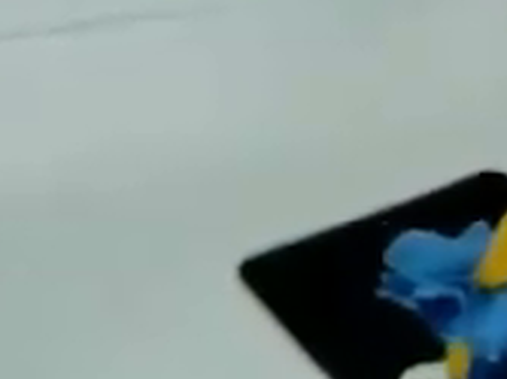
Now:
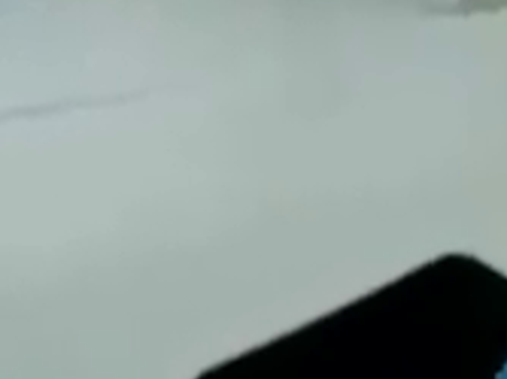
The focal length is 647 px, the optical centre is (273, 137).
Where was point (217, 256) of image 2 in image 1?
[266, 157]
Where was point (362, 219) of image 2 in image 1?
[407, 133]
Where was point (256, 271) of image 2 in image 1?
[302, 173]
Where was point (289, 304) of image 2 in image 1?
[332, 204]
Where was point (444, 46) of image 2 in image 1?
out of view
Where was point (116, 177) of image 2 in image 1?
[174, 83]
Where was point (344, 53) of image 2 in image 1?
out of view
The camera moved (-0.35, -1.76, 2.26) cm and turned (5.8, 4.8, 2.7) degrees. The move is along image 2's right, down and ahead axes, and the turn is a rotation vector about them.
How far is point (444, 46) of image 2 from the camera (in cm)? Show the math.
Match in image 1: out of view, so can't triangulate
Depth by eye ~ 101.6 cm
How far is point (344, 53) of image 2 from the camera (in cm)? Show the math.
Match in image 1: out of view, so can't triangulate
Depth by eye ~ 90.7 cm
